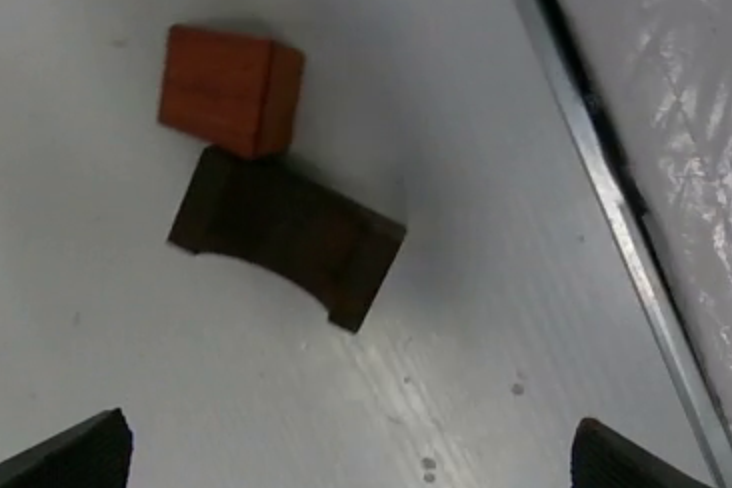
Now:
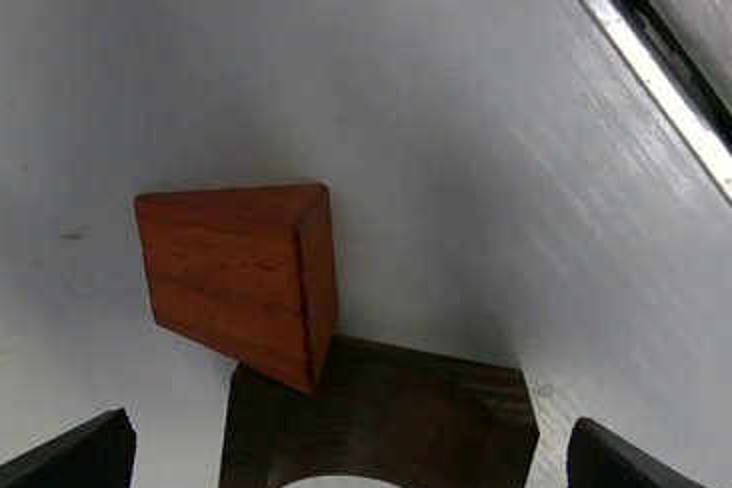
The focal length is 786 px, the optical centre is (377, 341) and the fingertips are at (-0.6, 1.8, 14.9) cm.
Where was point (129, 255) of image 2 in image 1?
[153, 66]
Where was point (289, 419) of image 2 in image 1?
[231, 197]
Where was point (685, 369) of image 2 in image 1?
[521, 261]
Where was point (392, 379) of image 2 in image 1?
[310, 203]
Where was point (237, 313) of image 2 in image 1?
[218, 104]
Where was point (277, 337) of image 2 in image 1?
[241, 119]
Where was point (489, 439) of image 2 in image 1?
[363, 243]
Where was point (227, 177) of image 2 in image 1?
[238, 29]
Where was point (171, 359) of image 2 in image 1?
[159, 151]
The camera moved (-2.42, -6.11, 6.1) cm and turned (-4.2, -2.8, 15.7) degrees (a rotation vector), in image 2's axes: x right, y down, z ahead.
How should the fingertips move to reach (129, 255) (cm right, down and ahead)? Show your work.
Match in image 1: (153, 66)
Lens distortion: small
Corrected for the turn = (153, 66) rotated by (4.2, 2.8, -15.7) degrees = (114, 72)
Shift in y = 72 - 255 = -183 px
Pixels from centre = 72 - 341 = -269 px
Depth = (focal length * move down - pixels from centre * move ahead) / shift = (786 * (-6.11) - (-269) * 6.1) / (-183) = (-4802.46 - (-1640.9)) / (-183) = -3161.56 / (-183) = 17.3 cm
Right of the camera = (x - centre x) * depth / focal length = (129 - 377) * 17.3 / 786 = -5.5 cm
Down from the camera = (y - centre y) * depth / focal length = (255 - 341) * 17.3 / 786 = -1.9 cm
Offset = (right, down, depth) - fingertips = (-5.5, -1.9, 17.3) - (-0.6, 1.8, 14.9) = (-4.9, -3.7, 2.4) cm
Between the fingers? no
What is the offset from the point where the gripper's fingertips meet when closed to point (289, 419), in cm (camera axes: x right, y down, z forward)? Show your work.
Match in image 1: (231, 197)
Lens distortion: small
Corrected for the turn = (231, 197) rotated by (4.2, 2.8, -15.7) degrees = (227, 179)
Shift in y = 179 - 419 = -240 px
Pixels from centre = 179 - 341 = -162 px
Depth = (focal length * move down - pixels from centre * move ahead) / shift = (786 * (-6.11) - (-162) * 6.1) / (-240) = (-4802.46 - (-988.2)) / (-240) = -3814.26 / (-240) = 15.9 cm
Right of the camera = (x - centre x) * depth / focal length = (289 - 377) * 15.9 / 786 = -1.8 cm
Down from the camera = (y - centre y) * depth / focal length = (419 - 341) * 15.9 / 786 = 1.6 cm
Offset = (right, down, depth) - fingertips = (-1.8, 1.6, 15.9) - (-0.6, 1.8, 14.9) = (-1.2, -0.2, 1.0) cm
Between the fingers? maybe
